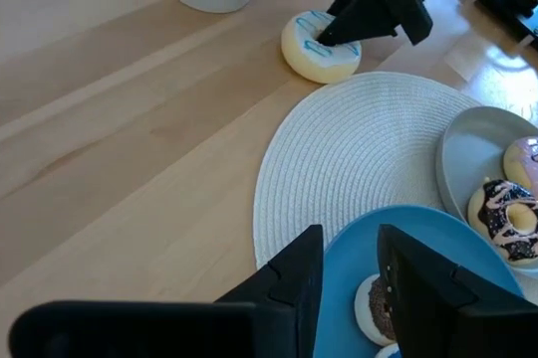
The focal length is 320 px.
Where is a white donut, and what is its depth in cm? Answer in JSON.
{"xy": [326, 64], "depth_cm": 31.4}
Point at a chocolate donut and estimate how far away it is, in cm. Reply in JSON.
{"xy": [508, 218], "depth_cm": 29.6}
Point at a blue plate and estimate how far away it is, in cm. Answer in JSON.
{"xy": [425, 223], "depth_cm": 27.3}
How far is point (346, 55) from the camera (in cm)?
32.3
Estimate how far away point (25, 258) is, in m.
0.182
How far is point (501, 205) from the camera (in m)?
0.300
